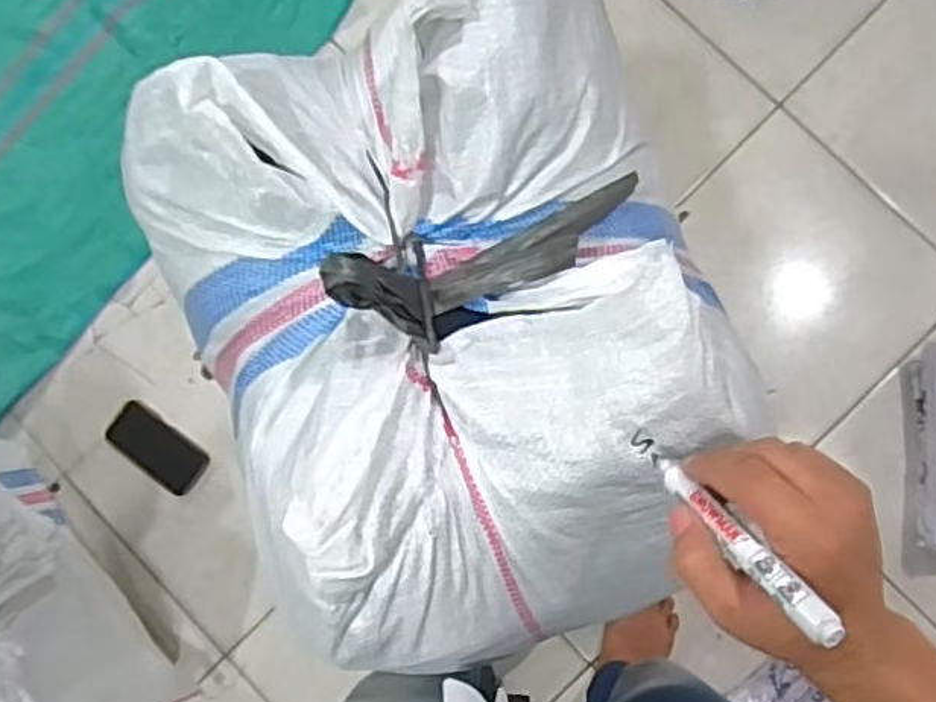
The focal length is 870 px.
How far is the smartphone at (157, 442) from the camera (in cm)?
140.2
